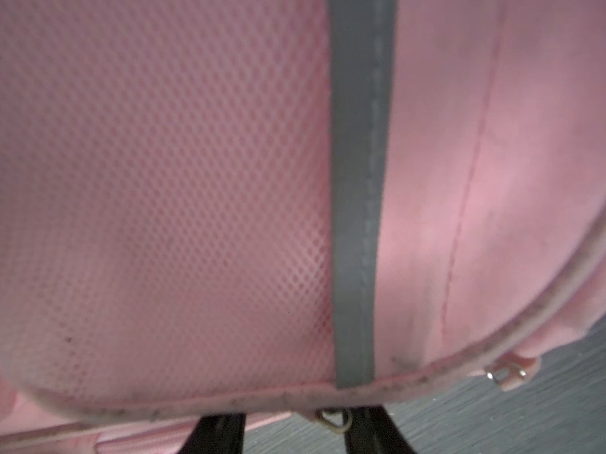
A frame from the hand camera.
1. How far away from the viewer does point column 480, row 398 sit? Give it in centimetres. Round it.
about 14 centimetres
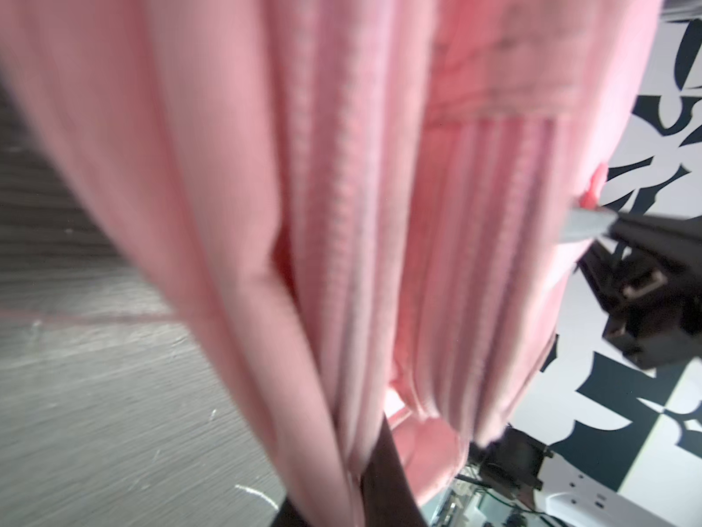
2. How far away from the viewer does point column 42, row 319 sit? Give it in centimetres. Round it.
about 8 centimetres
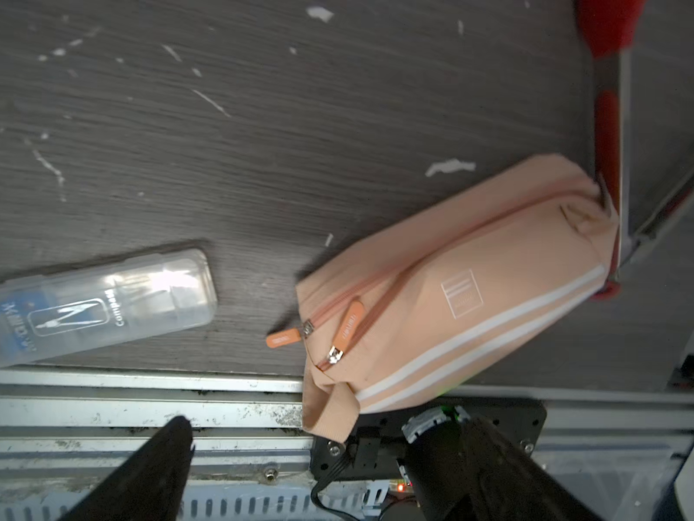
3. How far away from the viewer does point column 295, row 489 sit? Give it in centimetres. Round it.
about 23 centimetres
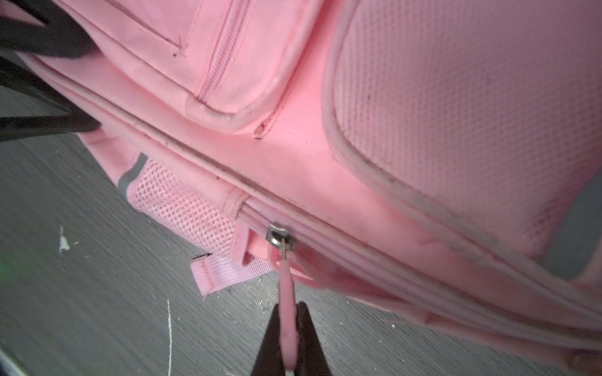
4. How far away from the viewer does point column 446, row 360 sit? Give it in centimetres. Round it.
about 16 centimetres
